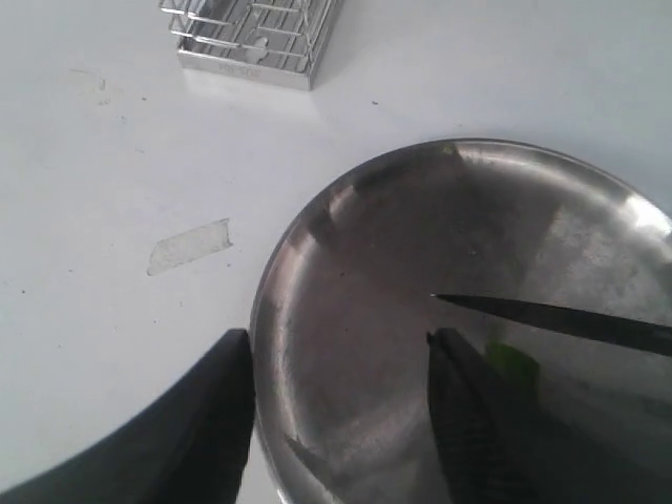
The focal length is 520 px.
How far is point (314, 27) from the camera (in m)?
0.38
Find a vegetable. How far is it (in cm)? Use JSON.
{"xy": [513, 363], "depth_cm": 25.8}
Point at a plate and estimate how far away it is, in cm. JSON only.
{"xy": [368, 264], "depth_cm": 29.5}
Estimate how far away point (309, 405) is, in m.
0.25
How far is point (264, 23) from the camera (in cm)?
38.6
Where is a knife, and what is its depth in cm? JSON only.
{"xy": [557, 318], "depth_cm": 28.0}
